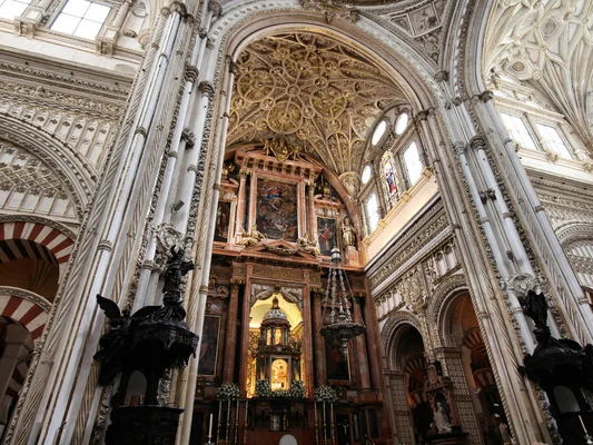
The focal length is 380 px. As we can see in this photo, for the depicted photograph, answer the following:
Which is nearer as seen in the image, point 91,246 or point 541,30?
point 91,246

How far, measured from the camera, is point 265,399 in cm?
1090

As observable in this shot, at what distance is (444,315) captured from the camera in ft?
33.7

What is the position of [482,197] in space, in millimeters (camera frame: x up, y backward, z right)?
(560, -8443, 4151)

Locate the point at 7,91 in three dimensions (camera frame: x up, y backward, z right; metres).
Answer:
(2.59, -7.53, -5.73)

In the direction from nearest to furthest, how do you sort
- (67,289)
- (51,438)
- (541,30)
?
(51,438), (67,289), (541,30)

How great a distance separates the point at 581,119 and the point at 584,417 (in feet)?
40.9

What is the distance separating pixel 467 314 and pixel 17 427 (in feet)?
35.0

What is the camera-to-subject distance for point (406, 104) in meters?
13.5

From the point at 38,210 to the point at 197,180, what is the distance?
2.69 meters

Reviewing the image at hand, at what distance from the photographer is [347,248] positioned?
1538 cm

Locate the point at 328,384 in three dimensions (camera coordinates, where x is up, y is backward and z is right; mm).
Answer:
(-5146, -12035, 1025)

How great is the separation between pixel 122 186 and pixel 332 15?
9096 mm

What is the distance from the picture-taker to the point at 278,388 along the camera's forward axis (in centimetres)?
1164

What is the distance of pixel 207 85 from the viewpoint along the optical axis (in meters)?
7.71

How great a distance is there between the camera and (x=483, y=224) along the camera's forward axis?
820 centimetres

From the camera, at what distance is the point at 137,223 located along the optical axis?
523 cm

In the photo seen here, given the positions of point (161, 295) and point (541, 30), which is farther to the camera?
point (541, 30)

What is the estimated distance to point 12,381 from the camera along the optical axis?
654cm

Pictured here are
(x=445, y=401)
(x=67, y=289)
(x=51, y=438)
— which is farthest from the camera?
(x=445, y=401)

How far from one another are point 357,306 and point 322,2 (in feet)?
33.0

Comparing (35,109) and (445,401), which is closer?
(35,109)

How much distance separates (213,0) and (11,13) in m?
5.03
